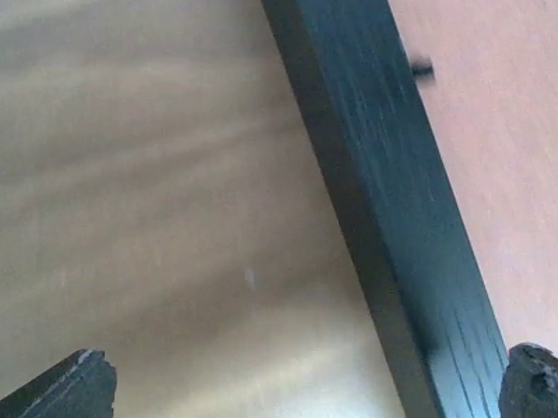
Question: Please compute the straight-line distance between pixel (544, 336) and pixel (273, 111).
1) 6.3 inches
2) 1.5 inches
3) 3.1 inches
Answer: 3)

Question: From this vantage point, how far off is pixel (66, 394)?
1) 3.2 inches
2) 7.6 inches
3) 4.9 inches
4) 11.8 inches
Answer: 1)

Question: Tell me the distance between the camera and pixel (527, 315).
1) 4.6 inches
2) 2.5 inches
3) 8.6 inches
Answer: 1)

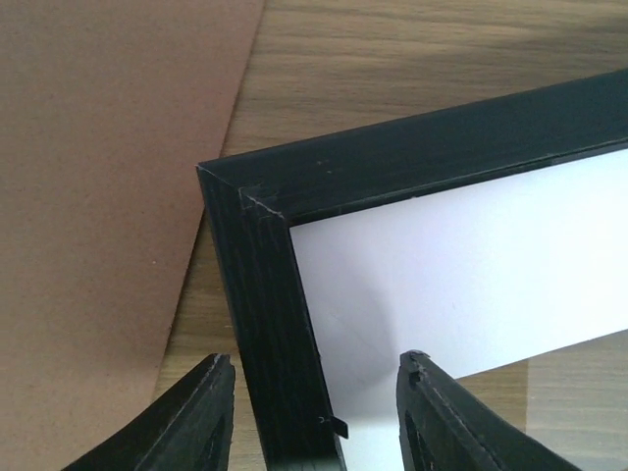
Question: Please compute the straight-line distance between pixel (429, 74) and pixel (574, 369).
1) 8.3 inches
2) 4.2 inches
3) 16.4 inches
4) 32.3 inches
Answer: 2)

Question: From this vantage point, how far off is pixel (79, 115)?
1) 4.5 inches
2) 7.9 inches
3) 13.8 inches
Answer: 1)

Question: Tell me the distance between the camera and pixel (429, 74).
1) 9.0 inches
2) 4.8 inches
Answer: 2)

